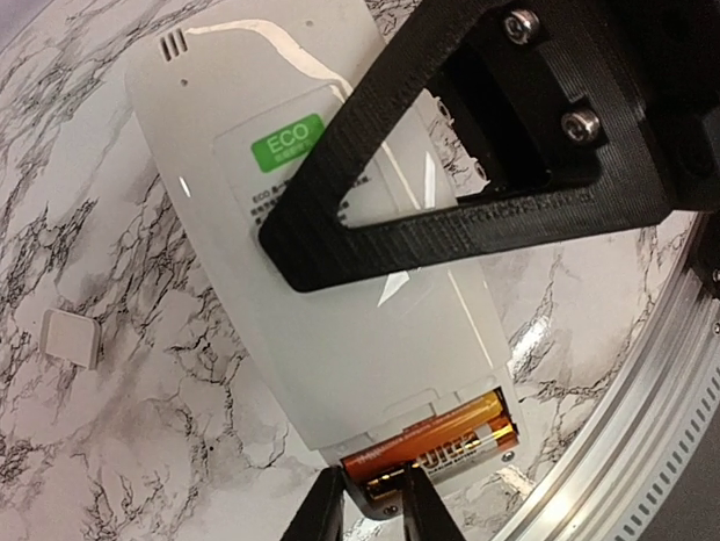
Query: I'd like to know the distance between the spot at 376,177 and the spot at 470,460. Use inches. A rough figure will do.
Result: 3
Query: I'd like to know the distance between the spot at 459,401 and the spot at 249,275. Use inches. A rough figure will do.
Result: 2
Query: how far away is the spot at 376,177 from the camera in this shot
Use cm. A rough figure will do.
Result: 7
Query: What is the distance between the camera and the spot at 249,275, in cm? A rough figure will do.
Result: 8
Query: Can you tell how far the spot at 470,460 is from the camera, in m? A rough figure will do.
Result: 0.09
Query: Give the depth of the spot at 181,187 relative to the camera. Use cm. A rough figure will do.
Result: 7
